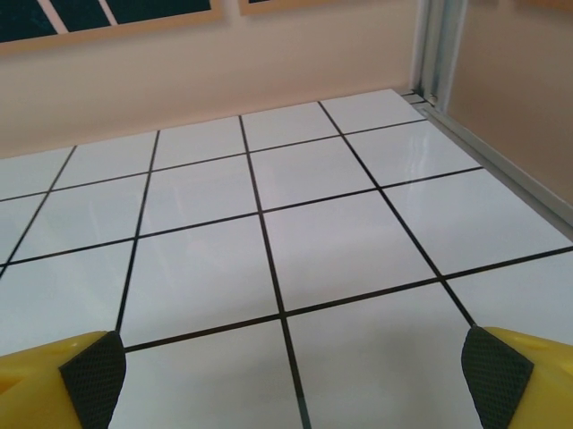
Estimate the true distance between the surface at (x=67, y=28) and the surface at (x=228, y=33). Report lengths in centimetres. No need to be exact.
17 cm
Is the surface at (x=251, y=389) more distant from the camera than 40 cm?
no
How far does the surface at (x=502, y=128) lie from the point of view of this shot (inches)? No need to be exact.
14 in
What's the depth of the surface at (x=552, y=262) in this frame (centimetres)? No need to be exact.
22 cm
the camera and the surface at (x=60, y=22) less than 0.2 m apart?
no
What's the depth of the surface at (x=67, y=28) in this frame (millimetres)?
379 mm
